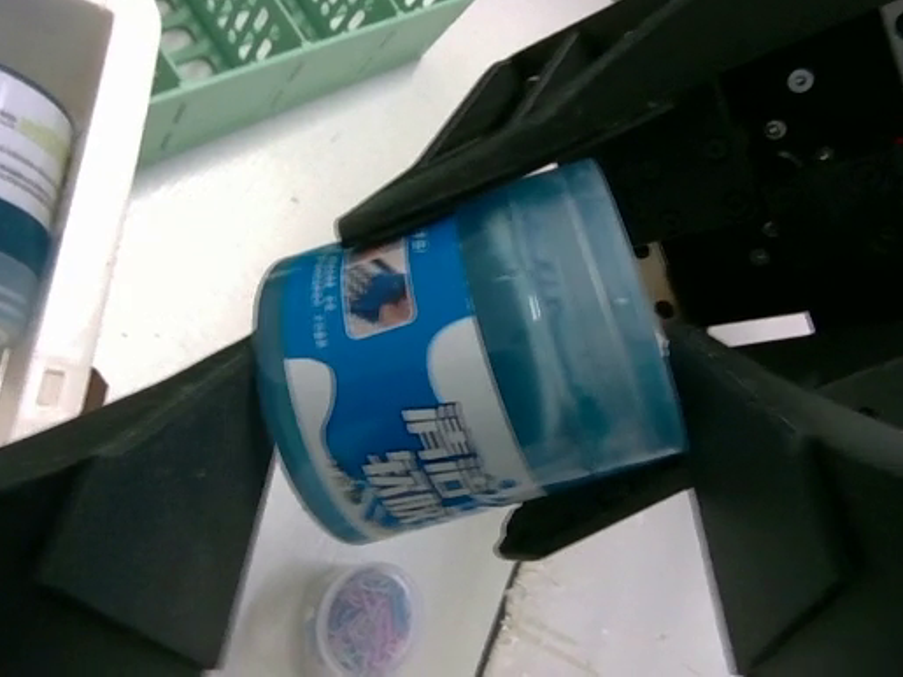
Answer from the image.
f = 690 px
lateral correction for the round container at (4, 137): Left 0.127m
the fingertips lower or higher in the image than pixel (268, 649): Higher
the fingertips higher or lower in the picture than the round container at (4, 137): Lower
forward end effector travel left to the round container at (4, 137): 0.059m
